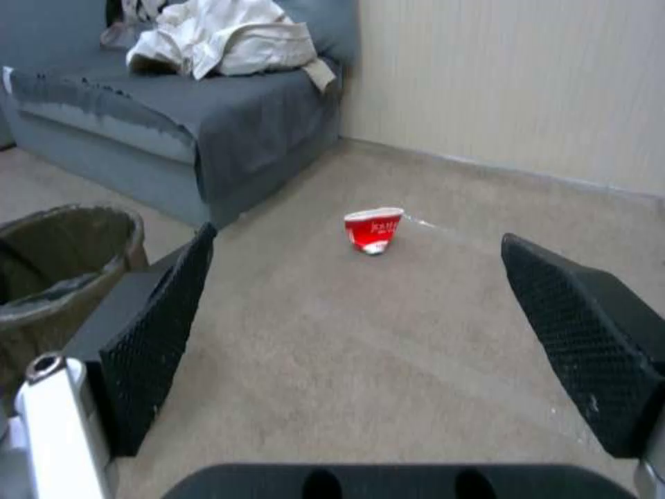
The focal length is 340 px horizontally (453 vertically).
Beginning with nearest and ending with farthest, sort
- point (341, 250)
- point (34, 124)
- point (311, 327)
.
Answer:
point (311, 327), point (341, 250), point (34, 124)

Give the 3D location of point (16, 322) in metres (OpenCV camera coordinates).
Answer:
(-0.363, 0.059, 0.384)

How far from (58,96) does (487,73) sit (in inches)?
58.66

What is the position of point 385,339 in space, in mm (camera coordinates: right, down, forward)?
(107, 134, 693)

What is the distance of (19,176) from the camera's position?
1390mm

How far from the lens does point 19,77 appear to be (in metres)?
1.27

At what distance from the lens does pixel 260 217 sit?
1063 millimetres

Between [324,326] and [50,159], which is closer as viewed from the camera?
[324,326]

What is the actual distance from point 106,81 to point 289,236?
721mm

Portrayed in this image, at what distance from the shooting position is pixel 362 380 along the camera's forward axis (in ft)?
2.05

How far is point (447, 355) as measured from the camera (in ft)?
2.16

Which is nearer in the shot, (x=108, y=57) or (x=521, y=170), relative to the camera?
(x=521, y=170)

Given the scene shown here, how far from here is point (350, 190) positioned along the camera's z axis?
1.17m

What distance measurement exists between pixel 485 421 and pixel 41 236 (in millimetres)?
774

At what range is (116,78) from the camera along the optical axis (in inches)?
42.98

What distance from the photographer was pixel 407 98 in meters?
1.32

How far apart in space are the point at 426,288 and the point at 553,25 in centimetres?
78.1

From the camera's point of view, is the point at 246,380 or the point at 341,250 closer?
the point at 246,380

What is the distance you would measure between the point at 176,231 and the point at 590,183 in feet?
4.45

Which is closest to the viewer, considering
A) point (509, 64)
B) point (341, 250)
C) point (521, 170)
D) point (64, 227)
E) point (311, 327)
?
point (64, 227)

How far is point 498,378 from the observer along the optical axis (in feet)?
2.02

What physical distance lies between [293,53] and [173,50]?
39.2 cm

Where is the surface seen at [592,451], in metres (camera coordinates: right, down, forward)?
(0.401, 0.230, 0.517)
